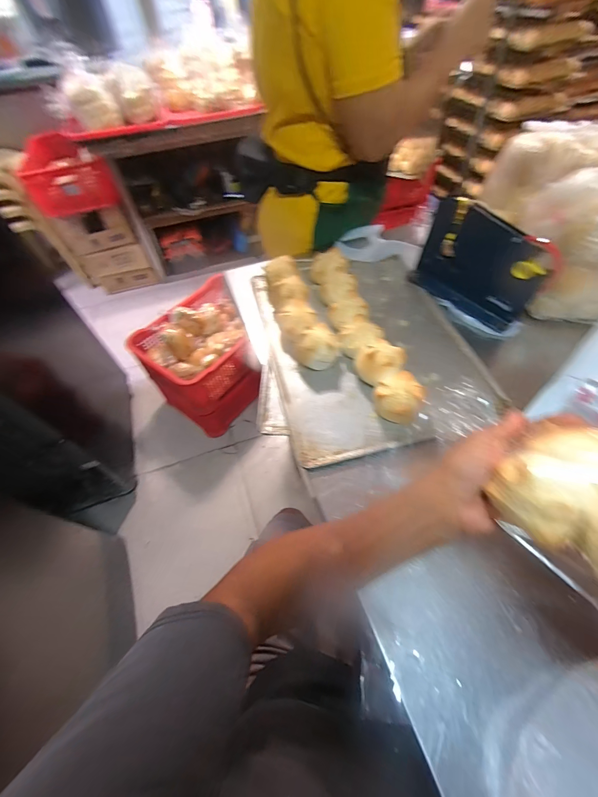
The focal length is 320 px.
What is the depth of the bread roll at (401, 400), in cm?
46.2
